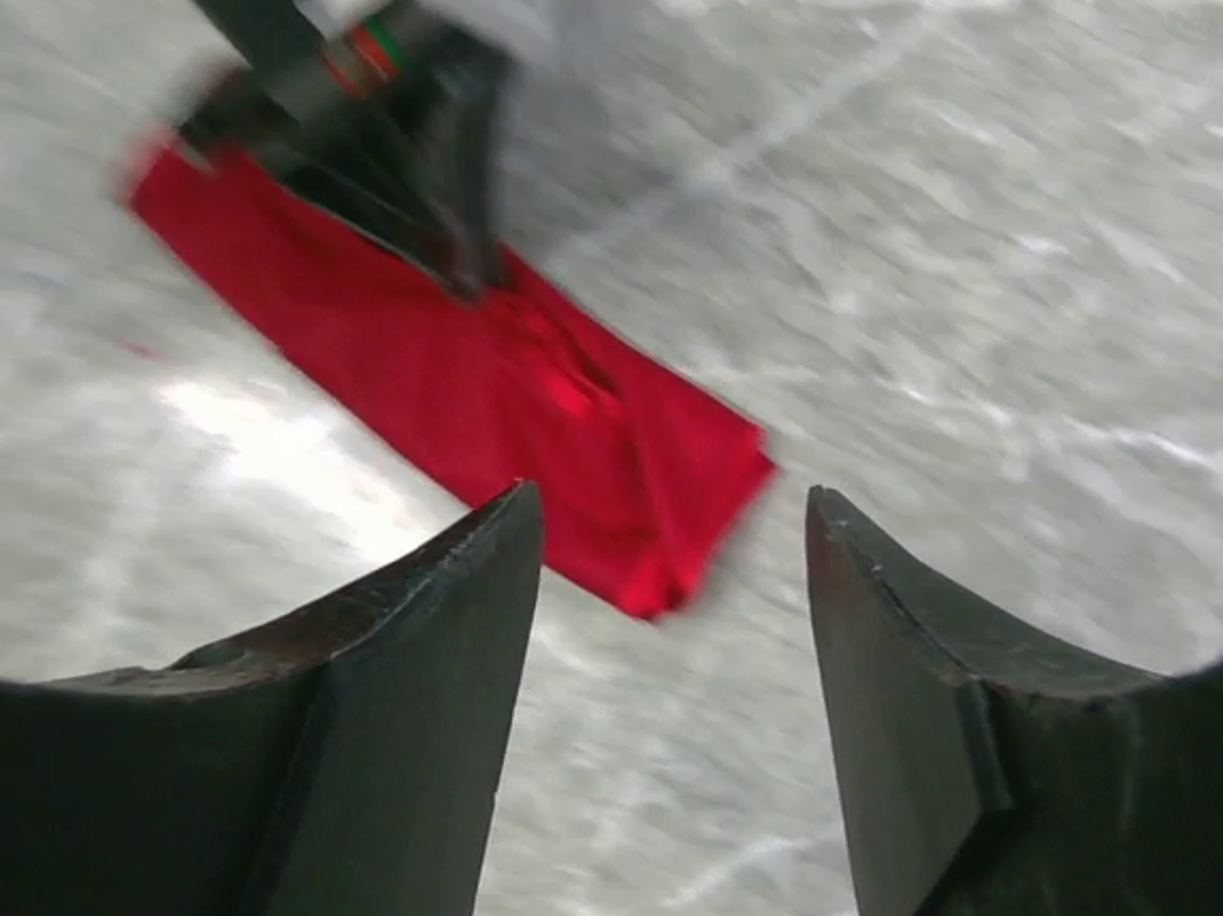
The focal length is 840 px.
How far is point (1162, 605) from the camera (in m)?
0.309
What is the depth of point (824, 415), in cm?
31.0
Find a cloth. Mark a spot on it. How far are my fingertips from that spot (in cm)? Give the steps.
Where the fingertips would meet: pixel (668, 507), depth ≈ 14.9 cm
Cloth: pixel (500, 391), depth ≈ 29.4 cm
Forward = object depth − fingertip depth = 29.4 − 14.9 = 14.5 cm
Right of the fingertips ≈ -6.4 cm
Down from the fingertips ≈ -2.2 cm
Total distance = √(forward² + right² + down²) = √(14.5² + (-6.4)² + (-2.2)²) = 16.0 cm
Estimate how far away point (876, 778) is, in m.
0.088
